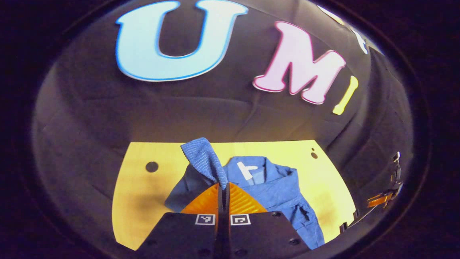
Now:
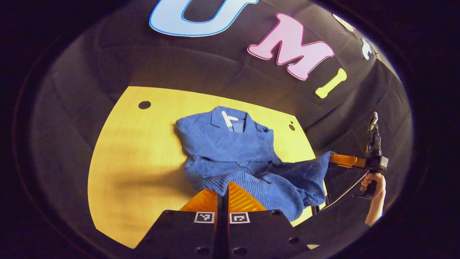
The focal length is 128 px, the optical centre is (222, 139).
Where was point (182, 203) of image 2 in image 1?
out of view
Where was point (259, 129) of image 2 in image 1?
[281, 172]
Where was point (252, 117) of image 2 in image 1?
[272, 159]
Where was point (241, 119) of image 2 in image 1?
[261, 166]
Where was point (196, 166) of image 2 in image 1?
hidden
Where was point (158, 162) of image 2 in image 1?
hidden
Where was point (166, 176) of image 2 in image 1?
hidden
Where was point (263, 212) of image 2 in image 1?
on the gripper
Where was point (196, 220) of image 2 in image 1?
on the gripper
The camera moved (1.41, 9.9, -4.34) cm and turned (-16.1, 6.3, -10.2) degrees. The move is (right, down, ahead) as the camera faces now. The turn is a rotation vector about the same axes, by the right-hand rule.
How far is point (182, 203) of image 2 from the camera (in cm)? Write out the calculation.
In image 1: out of view, so can't triangulate
Depth ≈ 32.5 cm
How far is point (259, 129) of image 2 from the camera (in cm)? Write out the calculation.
In image 1: (281, 172)
Lens distortion: too large to triangulate
Depth ≈ 58.4 cm
